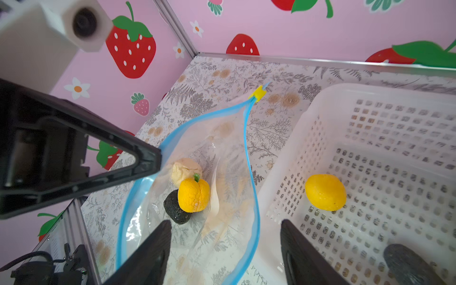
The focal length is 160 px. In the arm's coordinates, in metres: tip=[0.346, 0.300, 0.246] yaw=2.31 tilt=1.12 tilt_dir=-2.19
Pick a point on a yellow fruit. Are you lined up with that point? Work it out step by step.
Yellow fruit: pixel (325, 190)
Where the gripper would land if lowered vertically: (280, 247)
Error right in the picture ≈ 0.084 m
Error up in the picture ≈ 0.061 m
Picture right, in the arm's axes = (cos(yaw), sin(yaw)) = (cos(2.31), sin(2.31)) = (-0.674, 0.739)
Picture up, in the arm's axes = (-sin(yaw), cos(yaw)) = (-0.739, -0.674)
Move = error right × picture right + error up × picture up = 0.084 × (-0.674, 0.739) + 0.061 × (-0.739, -0.674) = (-0.102, 0.021) m
New position = tip + move = (0.346, 0.300) + (-0.102, 0.021) = (0.244, 0.321) m
Distance to move = √((-0.102)² + 0.021²) = 0.104 m
Lined up (within 0.02 m)? 0.104 ≥ 0.02, so no
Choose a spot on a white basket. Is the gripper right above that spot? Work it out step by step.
White basket: pixel (374, 135)
Where the gripper would land if lowered vertically: (280, 247)
Error right in the picture ≈ 0.177 m
Error up in the picture ≈ 0.133 m
Picture right, in the arm's axes = (cos(yaw), sin(yaw)) = (cos(2.31), sin(2.31)) = (-0.674, 0.739)
Picture up, in the arm's axes = (-sin(yaw), cos(yaw)) = (-0.739, -0.674)
Move = error right × picture right + error up × picture up = 0.177 × (-0.674, 0.739) + 0.133 × (-0.739, -0.674) = (-0.218, 0.041) m
New position = tip + move = (0.346, 0.300) + (-0.218, 0.041) = (0.128, 0.341) m
Distance to move = √((-0.218)² + 0.041²) = 0.222 m
Lined up (within 0.02 m)? 0.222 ≥ 0.02, so no
